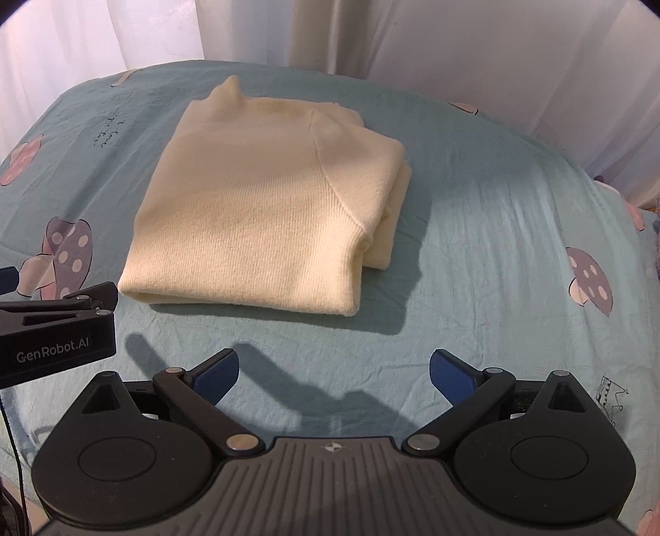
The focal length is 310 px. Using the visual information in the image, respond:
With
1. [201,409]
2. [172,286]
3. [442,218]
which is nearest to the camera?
[201,409]

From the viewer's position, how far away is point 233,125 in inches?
10.72

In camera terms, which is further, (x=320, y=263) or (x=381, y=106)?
(x=381, y=106)

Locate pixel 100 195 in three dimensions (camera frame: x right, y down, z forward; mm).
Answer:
(-255, -92, 254)

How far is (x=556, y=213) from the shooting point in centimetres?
31.2

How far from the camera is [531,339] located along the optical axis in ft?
0.76

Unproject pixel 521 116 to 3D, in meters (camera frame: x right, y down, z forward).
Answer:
(0.395, -0.345, 0.496)

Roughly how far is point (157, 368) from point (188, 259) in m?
0.08

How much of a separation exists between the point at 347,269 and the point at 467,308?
0.11 meters

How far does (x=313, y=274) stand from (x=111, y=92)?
0.56m

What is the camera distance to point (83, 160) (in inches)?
11.10

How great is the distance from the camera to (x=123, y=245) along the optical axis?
22.9 centimetres

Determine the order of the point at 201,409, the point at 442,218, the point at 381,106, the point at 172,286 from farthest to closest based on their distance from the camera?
the point at 381,106
the point at 442,218
the point at 172,286
the point at 201,409

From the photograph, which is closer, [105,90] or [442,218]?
[442,218]

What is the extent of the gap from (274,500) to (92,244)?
295mm

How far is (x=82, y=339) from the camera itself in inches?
3.43

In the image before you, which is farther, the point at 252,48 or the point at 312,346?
the point at 252,48

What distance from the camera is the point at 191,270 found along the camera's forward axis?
0.20 metres

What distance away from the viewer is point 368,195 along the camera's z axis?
9.07 inches

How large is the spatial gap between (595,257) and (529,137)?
250mm

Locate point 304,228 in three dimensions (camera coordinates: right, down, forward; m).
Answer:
(-0.022, -0.037, 0.219)

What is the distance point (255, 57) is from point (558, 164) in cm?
57.4

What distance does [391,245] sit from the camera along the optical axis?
249 millimetres
